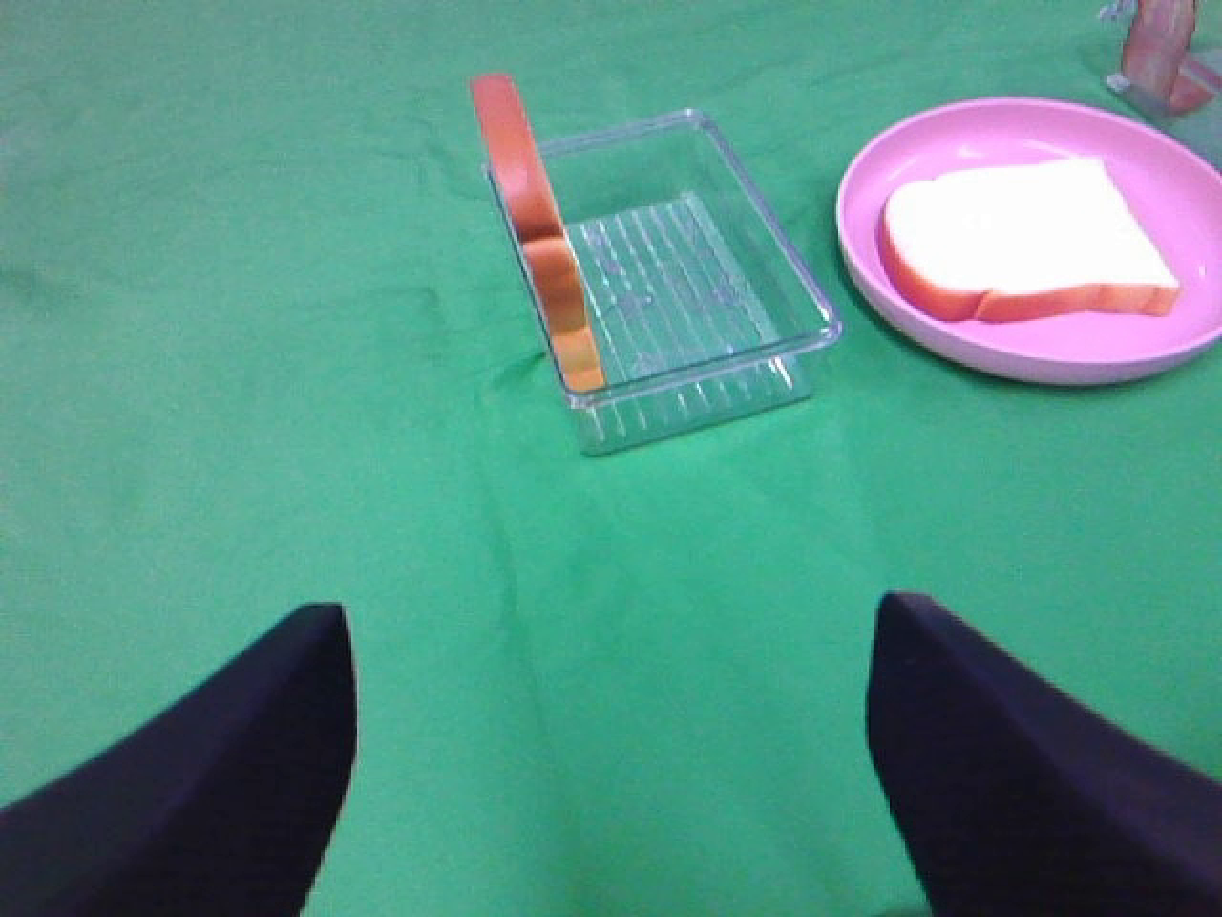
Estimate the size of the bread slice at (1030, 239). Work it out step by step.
Physical span: about 13.2 cm
Edge pixels: (881, 247), (1144, 234)
Span in pixels = sqrt((1144 - 881)^2 + (247 - 234)^2) = 263 px
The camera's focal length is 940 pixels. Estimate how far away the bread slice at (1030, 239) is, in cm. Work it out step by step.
Distance = focal length * physical span / span in pixels = 940 * 13.2 / 263 = 47.2 cm
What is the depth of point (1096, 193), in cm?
51.6
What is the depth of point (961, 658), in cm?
9.8
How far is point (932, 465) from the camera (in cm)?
43.8
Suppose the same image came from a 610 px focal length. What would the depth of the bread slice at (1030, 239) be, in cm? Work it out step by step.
Distance = focal length * physical span / span in pixels = 610 * 13.2 / 263 = 30.6 cm
